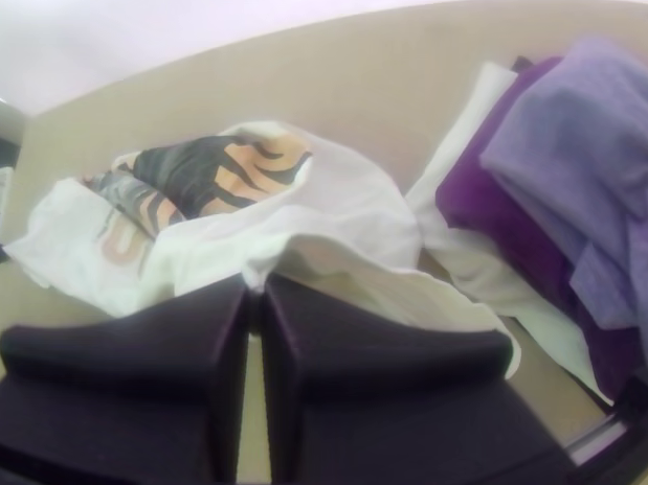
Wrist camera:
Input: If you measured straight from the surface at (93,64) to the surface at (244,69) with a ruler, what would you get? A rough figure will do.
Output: approximately 49 centimeters
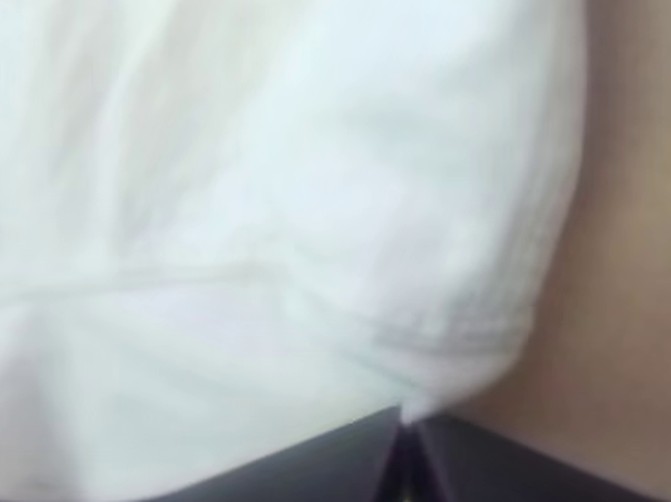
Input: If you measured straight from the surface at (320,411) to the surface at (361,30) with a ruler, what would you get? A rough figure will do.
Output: approximately 7 centimeters
